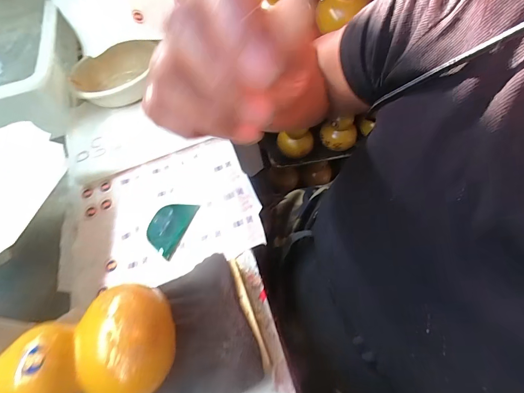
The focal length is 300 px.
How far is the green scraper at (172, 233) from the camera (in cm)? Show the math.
Endpoints: (197, 204), (166, 260)
Actual size ≈ 9.6 cm
Size in pixels = sqrt((197 - 166)^2 + (260 - 204)^2) = 64 px
Distance from the camera = focal length * actual size / size in pixels = 300 * 9.6 / 64 = 45.0 cm
